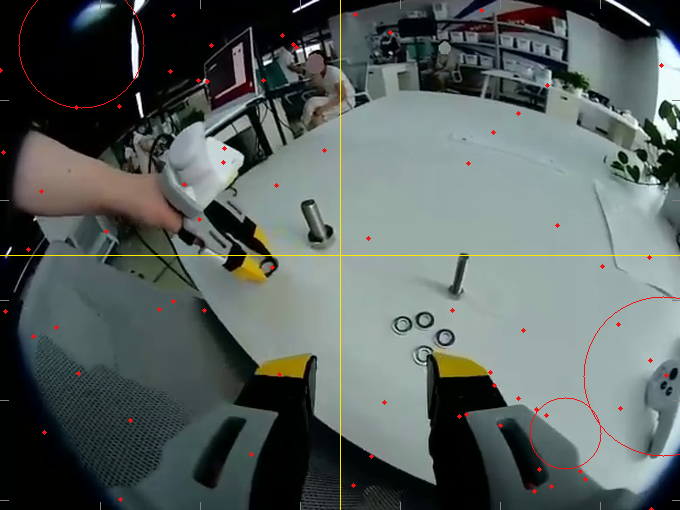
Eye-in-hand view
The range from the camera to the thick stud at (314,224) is twenty-nine centimetres.
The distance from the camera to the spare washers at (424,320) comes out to twenty-one centimetres.
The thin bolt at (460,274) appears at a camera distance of nineteen centimetres.
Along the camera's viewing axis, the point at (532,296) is nineteen centimetres out.
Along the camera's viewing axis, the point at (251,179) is fifty-six centimetres out.
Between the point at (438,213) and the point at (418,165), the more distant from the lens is the point at (418,165).
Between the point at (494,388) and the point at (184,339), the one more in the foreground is the point at (494,388).
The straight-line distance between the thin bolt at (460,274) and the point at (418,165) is twenty-eight centimetres.
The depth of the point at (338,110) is two hundred two centimetres.
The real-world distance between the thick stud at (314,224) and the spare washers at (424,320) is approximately seventeen centimetres.
